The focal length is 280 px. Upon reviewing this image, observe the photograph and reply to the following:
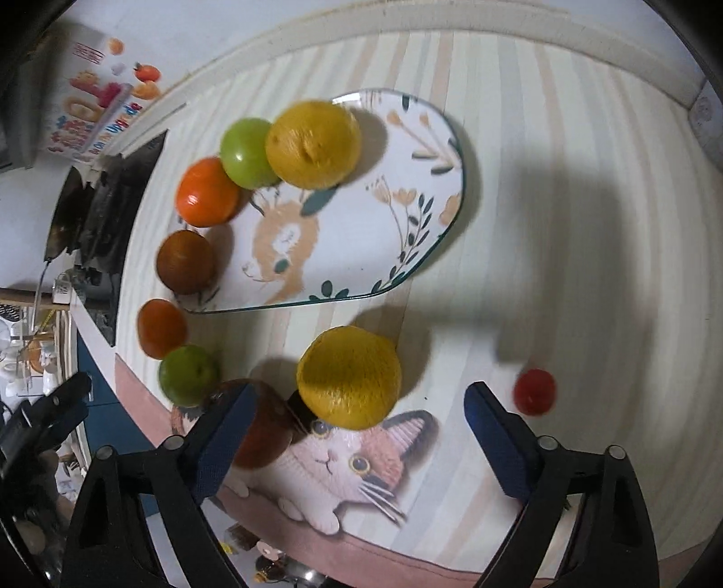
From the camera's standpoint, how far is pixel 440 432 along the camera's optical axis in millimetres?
158

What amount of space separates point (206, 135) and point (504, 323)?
1.314 ft

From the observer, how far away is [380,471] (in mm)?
169

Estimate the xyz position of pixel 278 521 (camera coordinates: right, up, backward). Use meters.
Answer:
(-0.076, -0.201, -0.199)

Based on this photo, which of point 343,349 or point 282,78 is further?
point 282,78

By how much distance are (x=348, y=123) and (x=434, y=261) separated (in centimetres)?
10.1

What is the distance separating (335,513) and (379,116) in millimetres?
305

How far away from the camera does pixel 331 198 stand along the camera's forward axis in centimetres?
19.0

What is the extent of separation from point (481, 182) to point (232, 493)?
35.4 cm

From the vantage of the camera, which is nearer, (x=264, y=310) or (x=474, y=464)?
(x=474, y=464)

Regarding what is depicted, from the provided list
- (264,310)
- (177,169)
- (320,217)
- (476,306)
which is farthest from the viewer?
(177,169)

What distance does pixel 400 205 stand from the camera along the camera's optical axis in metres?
0.17

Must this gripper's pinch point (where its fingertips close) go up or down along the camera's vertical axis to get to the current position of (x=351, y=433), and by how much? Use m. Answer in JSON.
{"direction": "down", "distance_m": 0.050}

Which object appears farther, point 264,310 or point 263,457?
point 264,310

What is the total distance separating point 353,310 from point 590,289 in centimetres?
15.8

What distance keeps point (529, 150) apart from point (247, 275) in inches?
9.22

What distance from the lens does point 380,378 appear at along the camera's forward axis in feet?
0.43

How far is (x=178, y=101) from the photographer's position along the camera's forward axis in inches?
13.05

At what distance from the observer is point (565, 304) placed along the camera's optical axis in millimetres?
135

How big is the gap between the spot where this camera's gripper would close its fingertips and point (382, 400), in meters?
0.01

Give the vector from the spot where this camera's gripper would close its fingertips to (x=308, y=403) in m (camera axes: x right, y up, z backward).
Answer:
(-0.029, -0.015, -0.014)

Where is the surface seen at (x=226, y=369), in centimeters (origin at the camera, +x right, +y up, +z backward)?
(-12.0, -5.5, -22.7)

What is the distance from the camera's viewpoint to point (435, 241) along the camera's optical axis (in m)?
0.14

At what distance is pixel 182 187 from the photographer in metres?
0.19

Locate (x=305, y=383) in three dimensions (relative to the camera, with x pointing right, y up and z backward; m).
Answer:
(-0.028, -0.039, -0.140)

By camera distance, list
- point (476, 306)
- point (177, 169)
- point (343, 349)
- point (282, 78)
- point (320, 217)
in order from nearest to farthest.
1. point (343, 349)
2. point (476, 306)
3. point (320, 217)
4. point (282, 78)
5. point (177, 169)

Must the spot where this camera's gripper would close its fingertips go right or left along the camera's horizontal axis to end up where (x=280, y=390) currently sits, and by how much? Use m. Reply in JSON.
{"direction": "left", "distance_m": 0.062}
